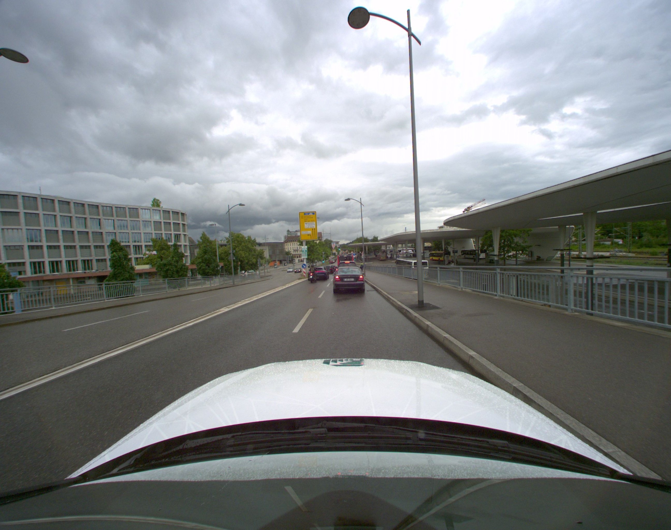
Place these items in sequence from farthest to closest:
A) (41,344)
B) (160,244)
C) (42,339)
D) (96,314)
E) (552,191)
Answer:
(160,244)
(552,191)
(96,314)
(42,339)
(41,344)

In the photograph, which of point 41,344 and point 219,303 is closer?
point 41,344

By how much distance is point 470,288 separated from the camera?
966 cm

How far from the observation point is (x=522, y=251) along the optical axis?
1464 inches

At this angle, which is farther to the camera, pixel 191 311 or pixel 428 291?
pixel 428 291

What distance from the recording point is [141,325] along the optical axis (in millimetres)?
7012

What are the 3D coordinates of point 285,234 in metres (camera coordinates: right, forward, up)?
(-7.07, 32.66, 3.75)

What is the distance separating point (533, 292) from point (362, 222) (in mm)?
21895

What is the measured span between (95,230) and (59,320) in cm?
8094

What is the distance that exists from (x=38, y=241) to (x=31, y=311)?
240 ft

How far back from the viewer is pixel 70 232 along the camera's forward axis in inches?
2463

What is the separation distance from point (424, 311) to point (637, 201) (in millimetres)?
13387

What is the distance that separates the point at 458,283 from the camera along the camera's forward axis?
35.2 feet

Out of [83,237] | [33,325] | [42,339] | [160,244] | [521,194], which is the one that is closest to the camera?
[42,339]

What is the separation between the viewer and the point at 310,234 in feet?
109

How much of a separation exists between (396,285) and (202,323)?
1048 cm

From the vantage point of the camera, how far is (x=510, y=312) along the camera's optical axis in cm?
583

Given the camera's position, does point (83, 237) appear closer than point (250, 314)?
No

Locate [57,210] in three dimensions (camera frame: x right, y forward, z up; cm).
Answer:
(-6797, 6032, 1270)

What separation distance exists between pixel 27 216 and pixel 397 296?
86633mm

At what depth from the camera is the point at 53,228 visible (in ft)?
195

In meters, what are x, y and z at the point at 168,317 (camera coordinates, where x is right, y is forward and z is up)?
(-5.57, 8.16, -1.72)

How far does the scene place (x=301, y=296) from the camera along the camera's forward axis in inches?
471
